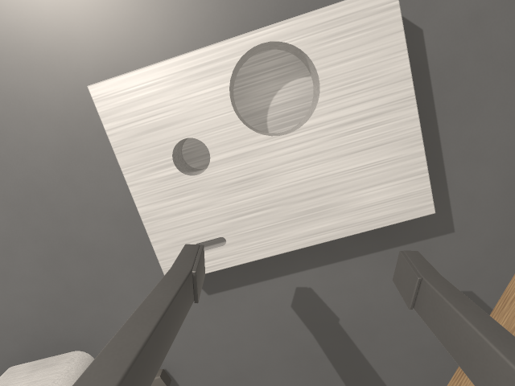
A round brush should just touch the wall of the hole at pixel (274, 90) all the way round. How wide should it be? 43 mm.
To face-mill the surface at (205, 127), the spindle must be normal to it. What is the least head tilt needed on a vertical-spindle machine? 0 deg.
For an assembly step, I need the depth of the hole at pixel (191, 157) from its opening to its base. 19 mm.
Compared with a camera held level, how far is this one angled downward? 75 deg.
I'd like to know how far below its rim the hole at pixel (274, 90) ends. 21 mm.
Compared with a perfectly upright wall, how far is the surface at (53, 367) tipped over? 0 deg.
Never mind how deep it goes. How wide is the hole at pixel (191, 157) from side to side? 19 mm.
